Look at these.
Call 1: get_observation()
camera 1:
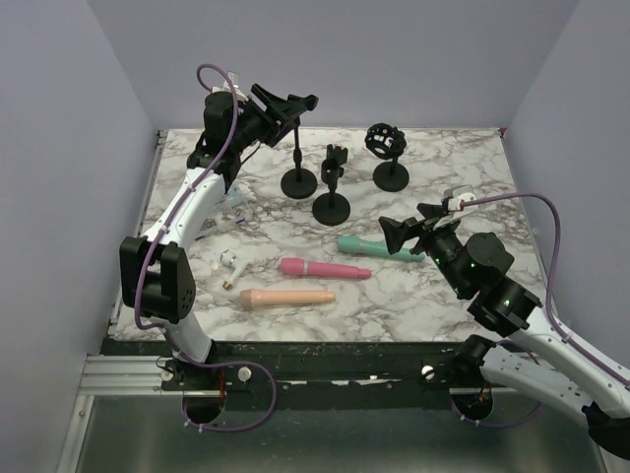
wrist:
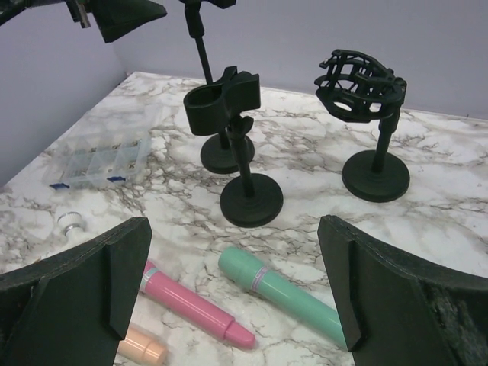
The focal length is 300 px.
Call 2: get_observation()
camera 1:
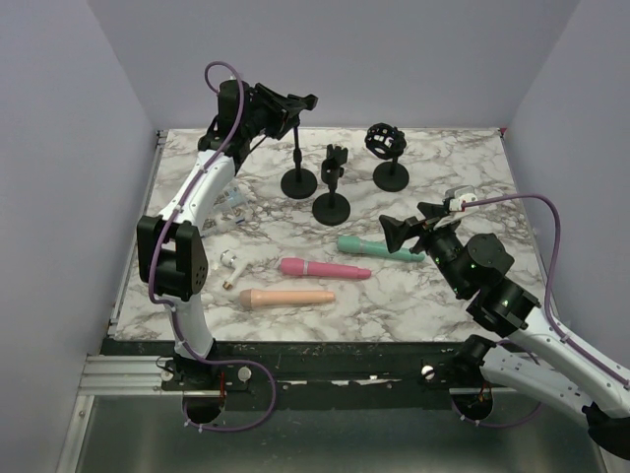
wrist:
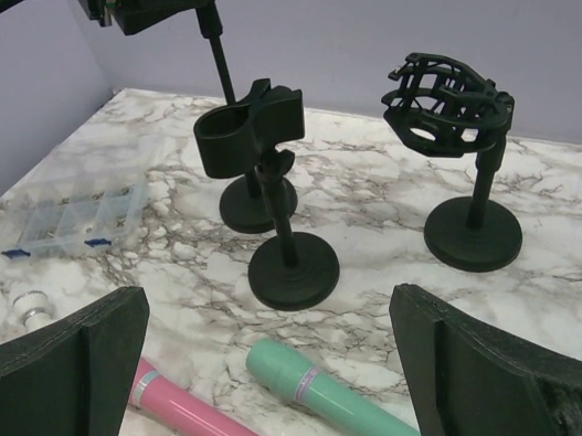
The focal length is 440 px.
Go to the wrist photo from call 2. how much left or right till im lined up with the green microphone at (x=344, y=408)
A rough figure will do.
Right by 6 centimeters
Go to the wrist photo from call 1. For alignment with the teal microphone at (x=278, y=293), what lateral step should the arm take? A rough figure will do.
Right by 5 centimeters
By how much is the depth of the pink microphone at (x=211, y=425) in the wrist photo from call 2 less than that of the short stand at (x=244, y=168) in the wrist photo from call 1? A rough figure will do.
6 centimeters
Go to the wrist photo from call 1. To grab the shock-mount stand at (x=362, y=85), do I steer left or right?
Right
